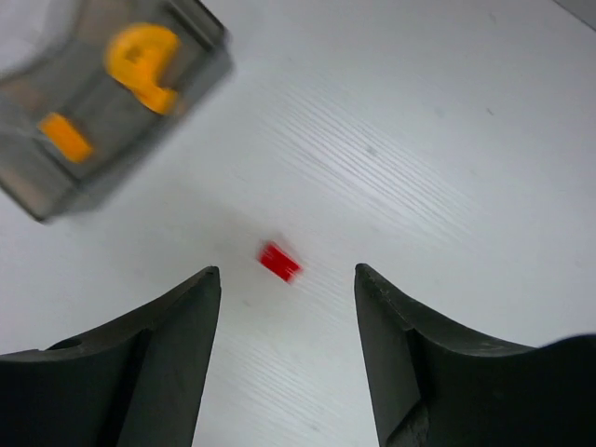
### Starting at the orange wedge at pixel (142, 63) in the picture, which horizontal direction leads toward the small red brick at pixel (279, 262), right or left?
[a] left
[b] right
[b]

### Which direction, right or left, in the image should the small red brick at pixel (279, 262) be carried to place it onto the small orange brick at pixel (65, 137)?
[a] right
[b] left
[b]

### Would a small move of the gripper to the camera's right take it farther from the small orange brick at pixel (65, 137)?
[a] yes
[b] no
[a]

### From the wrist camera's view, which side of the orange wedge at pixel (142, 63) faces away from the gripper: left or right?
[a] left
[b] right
[a]

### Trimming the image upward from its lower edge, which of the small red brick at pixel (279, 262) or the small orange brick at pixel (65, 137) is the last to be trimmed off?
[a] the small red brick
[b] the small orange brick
[b]

